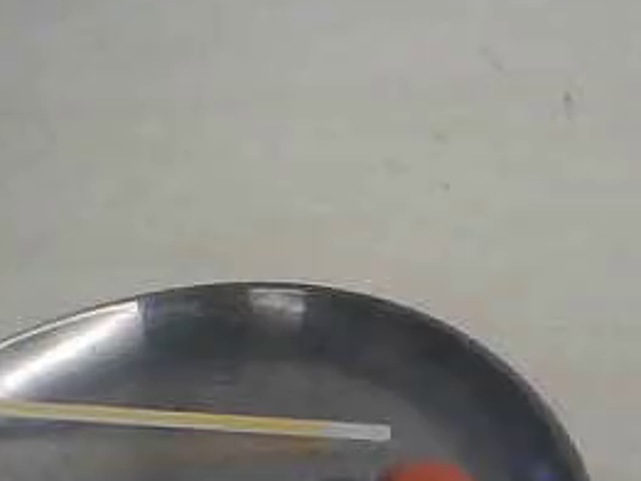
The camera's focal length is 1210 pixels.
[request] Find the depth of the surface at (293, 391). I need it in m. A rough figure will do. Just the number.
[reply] 0.41
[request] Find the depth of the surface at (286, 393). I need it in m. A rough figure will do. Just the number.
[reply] 0.41
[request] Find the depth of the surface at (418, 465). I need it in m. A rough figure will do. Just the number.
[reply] 0.37
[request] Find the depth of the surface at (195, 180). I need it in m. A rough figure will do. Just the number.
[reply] 0.54
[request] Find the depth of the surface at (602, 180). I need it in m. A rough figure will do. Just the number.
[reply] 0.49
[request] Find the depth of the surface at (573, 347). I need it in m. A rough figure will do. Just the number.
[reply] 0.41
